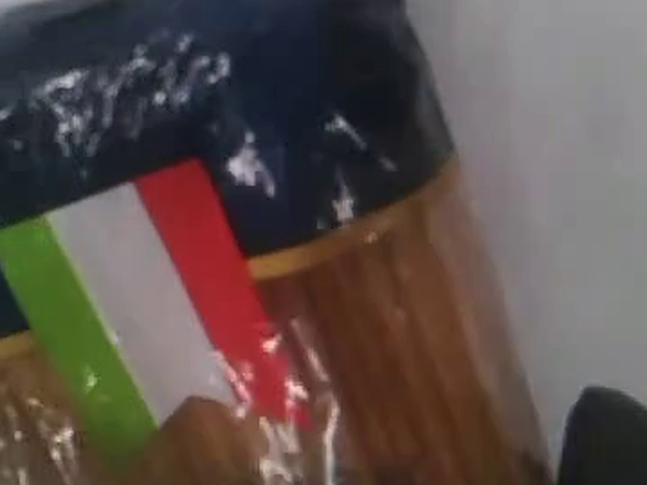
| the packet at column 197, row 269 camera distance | 12 cm. |
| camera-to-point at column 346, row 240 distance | 12 cm. |
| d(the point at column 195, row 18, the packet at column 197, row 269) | 3 cm. |
